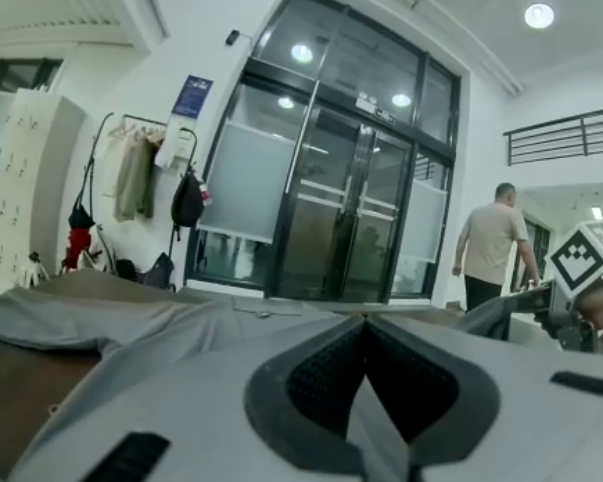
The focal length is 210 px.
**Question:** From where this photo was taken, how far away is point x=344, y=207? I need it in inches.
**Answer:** About 101.4 inches

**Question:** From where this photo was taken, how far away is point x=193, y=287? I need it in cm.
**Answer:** About 237.0 centimeters

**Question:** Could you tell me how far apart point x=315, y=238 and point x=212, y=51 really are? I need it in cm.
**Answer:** About 245.4 centimeters

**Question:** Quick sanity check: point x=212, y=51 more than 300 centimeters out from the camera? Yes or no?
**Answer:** No

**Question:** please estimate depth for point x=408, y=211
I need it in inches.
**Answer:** About 108.7 inches

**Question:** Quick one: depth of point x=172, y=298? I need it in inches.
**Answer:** About 20.1 inches

